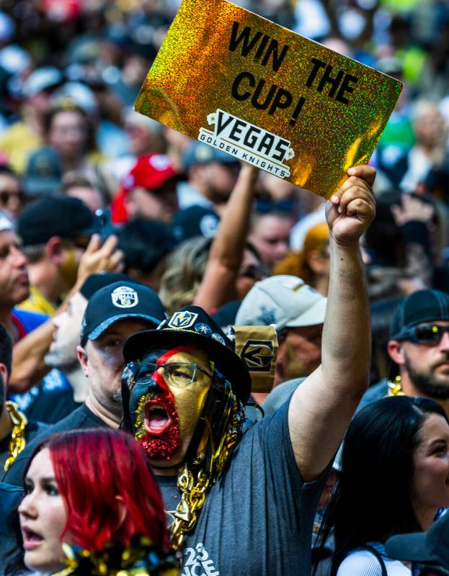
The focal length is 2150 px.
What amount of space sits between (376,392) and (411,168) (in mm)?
10938

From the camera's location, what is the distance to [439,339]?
10.2m

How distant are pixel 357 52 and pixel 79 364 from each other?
1780 cm

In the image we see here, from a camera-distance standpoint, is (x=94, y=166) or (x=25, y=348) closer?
(x=25, y=348)

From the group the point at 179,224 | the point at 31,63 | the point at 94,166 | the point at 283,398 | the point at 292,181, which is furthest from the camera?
the point at 31,63

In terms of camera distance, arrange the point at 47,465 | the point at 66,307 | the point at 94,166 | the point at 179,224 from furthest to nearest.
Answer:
the point at 94,166 → the point at 179,224 → the point at 66,307 → the point at 47,465

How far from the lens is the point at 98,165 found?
67.8 feet

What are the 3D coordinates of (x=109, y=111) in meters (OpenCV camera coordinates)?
(-1.30, -2.00, 24.30)

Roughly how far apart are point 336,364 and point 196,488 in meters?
0.71

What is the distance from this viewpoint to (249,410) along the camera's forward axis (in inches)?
348

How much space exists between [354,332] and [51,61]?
21.9 metres

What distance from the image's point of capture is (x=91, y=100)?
22484mm

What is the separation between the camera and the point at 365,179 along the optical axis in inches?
259

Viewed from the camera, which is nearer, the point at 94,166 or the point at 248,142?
the point at 248,142

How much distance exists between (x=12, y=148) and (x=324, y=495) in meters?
14.0

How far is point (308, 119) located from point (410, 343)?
12.2 feet

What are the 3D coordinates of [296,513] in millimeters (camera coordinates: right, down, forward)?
(219, 686, 6547)

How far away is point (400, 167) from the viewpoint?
66.1ft

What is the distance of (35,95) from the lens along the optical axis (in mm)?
23234

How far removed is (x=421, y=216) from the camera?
15.9 meters

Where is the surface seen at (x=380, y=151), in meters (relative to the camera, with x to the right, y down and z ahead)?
(1.51, -1.32, 20.75)

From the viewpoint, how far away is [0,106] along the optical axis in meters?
25.8

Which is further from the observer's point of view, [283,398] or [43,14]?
[43,14]
